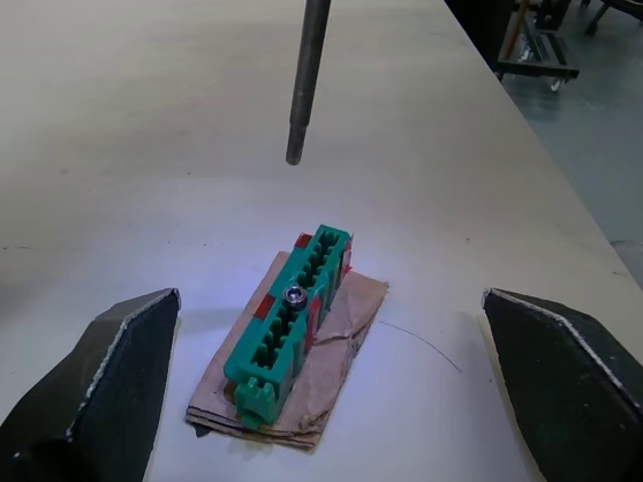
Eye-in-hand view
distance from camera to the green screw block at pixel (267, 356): 9.0 centimeters.
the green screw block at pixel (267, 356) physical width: 1.4 centimeters.
